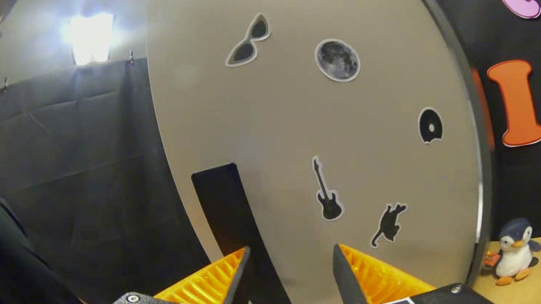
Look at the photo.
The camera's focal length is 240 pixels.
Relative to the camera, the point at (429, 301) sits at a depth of 5.6 cm.
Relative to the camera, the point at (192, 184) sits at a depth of 14.7 cm.
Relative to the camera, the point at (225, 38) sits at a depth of 15.6 cm.
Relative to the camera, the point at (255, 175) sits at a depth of 15.9 cm.
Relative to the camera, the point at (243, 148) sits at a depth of 15.8 cm.
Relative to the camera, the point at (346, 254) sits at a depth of 12.6 cm.
